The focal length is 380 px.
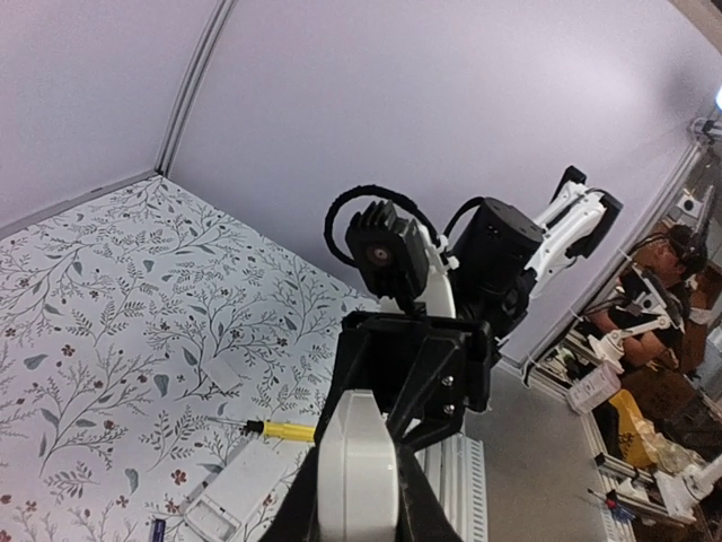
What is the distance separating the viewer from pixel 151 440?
0.342 metres

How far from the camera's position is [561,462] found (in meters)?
0.644

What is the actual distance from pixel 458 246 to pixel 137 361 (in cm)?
39.0

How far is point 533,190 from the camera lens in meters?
0.710

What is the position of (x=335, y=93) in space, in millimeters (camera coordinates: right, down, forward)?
(-44, -345, 714)

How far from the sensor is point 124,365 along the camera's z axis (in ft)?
1.296

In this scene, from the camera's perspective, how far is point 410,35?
2.108 ft

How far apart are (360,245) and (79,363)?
0.377 m

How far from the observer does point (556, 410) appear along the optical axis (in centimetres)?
80.9

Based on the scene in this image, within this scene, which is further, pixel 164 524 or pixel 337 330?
pixel 337 330

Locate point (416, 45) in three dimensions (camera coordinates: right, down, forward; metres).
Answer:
(0.113, -0.421, 0.648)

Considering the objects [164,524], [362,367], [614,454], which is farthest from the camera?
[614,454]

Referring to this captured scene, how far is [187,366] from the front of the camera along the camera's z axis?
448 mm

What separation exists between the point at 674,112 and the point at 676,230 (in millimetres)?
266

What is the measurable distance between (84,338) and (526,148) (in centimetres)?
79.6

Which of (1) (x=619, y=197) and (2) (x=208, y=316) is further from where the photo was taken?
(1) (x=619, y=197)

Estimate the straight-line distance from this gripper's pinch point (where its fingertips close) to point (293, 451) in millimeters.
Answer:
385

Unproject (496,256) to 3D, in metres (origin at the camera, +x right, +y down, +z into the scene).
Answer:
(0.101, -0.007, 0.267)

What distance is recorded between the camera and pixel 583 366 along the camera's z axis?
3.634 ft

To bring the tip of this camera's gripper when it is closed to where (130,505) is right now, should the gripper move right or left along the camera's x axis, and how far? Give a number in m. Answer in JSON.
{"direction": "left", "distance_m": 0.217}

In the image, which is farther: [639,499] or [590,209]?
[639,499]

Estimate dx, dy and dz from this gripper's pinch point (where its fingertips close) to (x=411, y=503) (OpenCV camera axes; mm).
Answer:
(10, -5, -27)

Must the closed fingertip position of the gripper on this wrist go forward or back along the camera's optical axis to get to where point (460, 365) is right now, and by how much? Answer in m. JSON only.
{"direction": "forward", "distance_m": 0.115}

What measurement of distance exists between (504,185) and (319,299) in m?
0.427

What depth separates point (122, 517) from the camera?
0.259 meters

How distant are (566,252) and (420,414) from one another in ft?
1.315

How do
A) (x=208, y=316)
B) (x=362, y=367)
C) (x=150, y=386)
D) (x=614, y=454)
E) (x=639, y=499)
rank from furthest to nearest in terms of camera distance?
1. (x=614, y=454)
2. (x=639, y=499)
3. (x=208, y=316)
4. (x=150, y=386)
5. (x=362, y=367)
